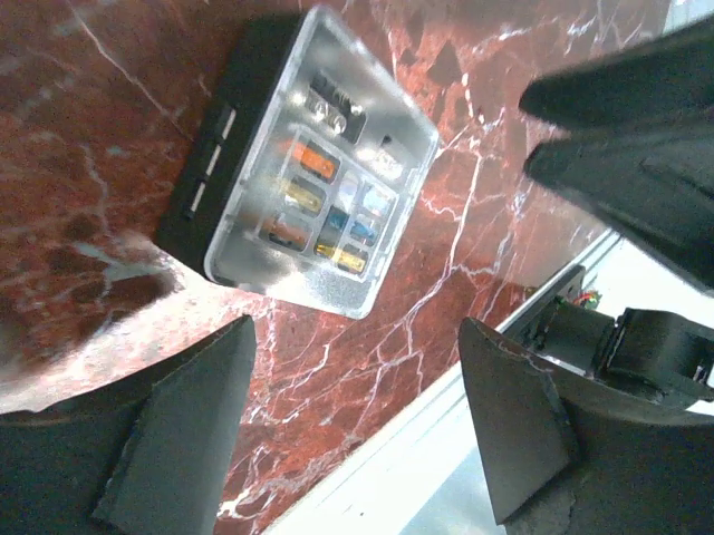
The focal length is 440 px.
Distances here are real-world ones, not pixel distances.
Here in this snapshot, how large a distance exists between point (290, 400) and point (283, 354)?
0.029 metres

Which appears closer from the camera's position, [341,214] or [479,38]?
[341,214]

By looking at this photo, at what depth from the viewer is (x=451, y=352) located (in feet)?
1.114

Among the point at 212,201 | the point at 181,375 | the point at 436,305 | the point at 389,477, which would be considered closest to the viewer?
the point at 181,375

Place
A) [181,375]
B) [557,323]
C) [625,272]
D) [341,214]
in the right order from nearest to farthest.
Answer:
[181,375]
[341,214]
[557,323]
[625,272]

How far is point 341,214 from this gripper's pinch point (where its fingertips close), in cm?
3.8

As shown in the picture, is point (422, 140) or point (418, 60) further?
point (418, 60)

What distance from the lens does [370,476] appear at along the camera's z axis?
30.3 centimetres

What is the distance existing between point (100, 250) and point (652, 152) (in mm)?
171

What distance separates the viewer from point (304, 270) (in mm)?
152

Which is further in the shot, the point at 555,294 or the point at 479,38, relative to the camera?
the point at 555,294

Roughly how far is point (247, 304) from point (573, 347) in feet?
1.181

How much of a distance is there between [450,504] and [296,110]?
42.4cm

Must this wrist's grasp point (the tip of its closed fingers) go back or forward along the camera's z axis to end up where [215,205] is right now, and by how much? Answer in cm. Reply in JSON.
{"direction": "back", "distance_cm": 2.5}

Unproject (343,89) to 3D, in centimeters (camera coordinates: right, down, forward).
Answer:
(-0.5, -5.8, 14.0)

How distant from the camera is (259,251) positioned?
0.136 metres

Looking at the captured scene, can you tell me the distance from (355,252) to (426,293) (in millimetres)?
128

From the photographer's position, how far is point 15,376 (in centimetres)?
12.8

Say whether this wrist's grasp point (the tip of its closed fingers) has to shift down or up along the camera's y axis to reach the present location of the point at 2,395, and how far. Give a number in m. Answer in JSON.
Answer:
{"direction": "down", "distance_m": 0.019}

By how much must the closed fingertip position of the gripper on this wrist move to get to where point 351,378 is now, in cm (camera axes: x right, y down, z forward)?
(0.2, 4.5, 10.3)

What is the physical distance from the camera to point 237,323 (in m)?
0.135

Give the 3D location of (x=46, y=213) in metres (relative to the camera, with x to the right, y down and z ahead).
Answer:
(-0.087, -0.016, 0.121)

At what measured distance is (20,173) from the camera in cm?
11.4

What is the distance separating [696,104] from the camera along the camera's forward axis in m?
0.165

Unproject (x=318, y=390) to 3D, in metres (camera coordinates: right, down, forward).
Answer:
(-0.022, 0.065, 0.234)

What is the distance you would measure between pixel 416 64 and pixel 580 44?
8.37 inches

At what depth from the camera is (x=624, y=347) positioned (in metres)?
0.390
